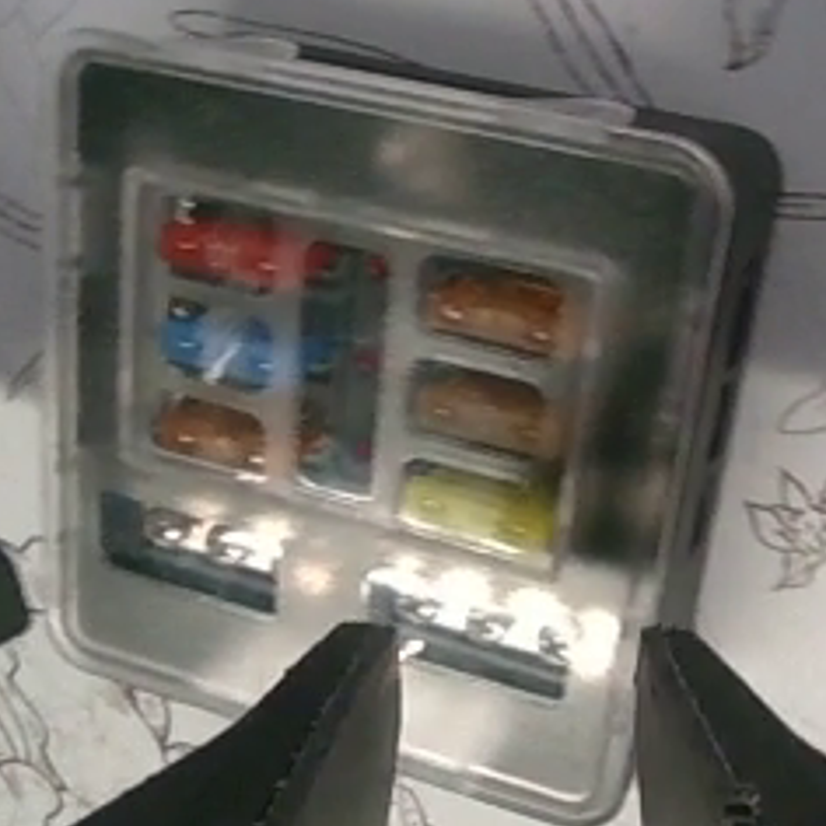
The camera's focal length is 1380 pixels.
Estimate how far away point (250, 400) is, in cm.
17.5
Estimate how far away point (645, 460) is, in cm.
16.1
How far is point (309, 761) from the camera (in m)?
0.100
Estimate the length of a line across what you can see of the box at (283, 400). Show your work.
Physical size: about 8.9 cm
Edge pixels: (53, 353), (711, 488)
Size in the image = sqrt((711 - 53)^2 + (488 - 353)^2) = 672 px
